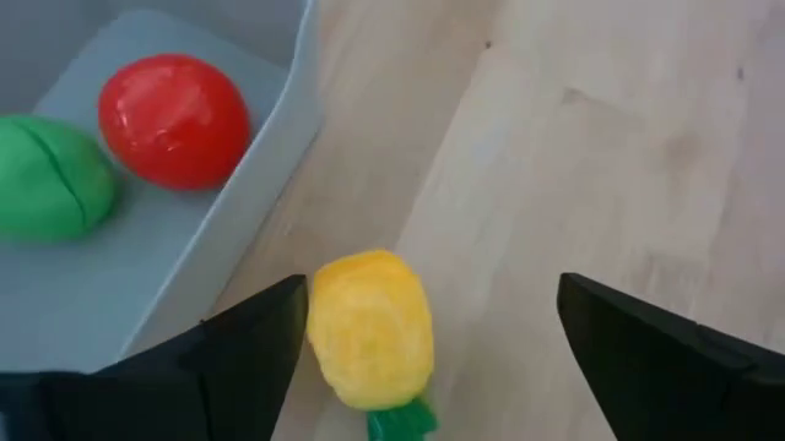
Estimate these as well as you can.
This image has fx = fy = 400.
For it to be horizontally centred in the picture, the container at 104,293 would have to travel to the right.
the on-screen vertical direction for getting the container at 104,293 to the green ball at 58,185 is up
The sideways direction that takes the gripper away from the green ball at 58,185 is right.
